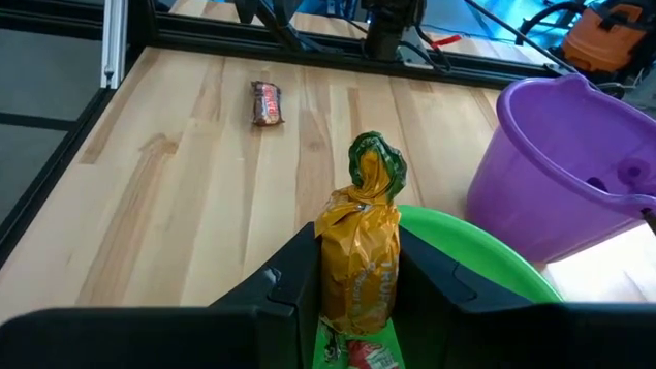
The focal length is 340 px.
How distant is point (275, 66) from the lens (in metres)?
0.511

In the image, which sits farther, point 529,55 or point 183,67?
point 529,55

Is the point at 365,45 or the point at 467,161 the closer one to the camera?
the point at 467,161

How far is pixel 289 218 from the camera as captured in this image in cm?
33.6

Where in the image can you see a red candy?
[366, 356]

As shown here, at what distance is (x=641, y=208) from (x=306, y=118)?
1.107 ft

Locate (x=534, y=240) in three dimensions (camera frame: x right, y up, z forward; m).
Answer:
(0.187, -0.051, 0.305)

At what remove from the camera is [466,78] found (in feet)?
1.821

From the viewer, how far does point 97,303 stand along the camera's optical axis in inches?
10.09

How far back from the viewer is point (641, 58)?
2.408 metres

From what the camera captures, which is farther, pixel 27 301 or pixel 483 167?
pixel 483 167

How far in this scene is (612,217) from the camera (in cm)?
24.6

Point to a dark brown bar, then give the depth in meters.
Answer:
[267, 101], 0.419 meters

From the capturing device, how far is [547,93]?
0.330 m

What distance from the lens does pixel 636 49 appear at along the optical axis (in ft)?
7.792

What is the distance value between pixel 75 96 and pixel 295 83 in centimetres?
30.7

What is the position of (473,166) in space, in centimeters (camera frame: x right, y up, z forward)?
(18.6, 2.3, 43.1)

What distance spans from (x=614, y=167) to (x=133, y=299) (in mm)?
455

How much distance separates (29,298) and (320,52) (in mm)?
449
